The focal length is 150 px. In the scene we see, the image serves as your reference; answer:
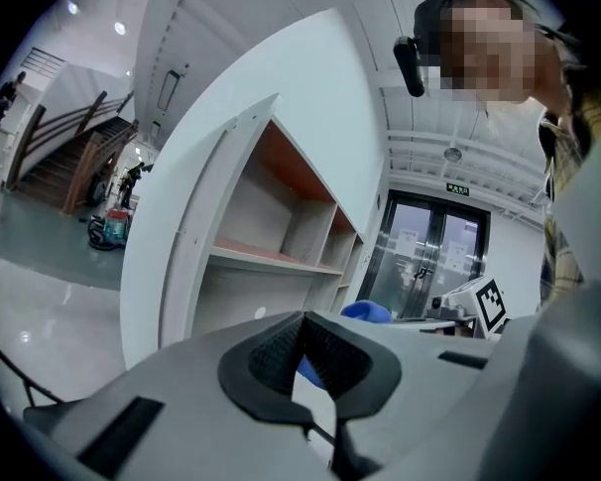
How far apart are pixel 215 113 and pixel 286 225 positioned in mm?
358

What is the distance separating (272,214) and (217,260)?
197mm

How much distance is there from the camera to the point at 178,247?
0.230 meters

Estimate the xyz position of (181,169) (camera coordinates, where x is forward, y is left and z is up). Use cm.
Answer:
(21.8, 21.6, 13.0)

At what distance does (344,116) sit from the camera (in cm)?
61.3

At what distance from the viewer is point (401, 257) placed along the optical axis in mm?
2221

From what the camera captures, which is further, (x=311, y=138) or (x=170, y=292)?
(x=311, y=138)

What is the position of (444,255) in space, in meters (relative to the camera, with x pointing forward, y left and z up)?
(1.858, -2.355, -0.241)

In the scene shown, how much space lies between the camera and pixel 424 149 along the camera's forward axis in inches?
53.53

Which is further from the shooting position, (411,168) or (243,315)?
(411,168)

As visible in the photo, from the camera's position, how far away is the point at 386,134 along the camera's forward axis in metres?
1.468

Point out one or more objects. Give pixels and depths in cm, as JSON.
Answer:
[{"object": "blue cloth", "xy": [369, 309], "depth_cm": 16.5}]

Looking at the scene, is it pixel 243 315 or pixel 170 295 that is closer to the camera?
pixel 170 295

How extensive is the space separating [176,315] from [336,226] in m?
0.666

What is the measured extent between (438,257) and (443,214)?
77.0 cm

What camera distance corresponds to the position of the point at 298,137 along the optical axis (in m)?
0.424

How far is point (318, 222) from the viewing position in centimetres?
45.1

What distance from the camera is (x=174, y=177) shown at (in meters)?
0.212
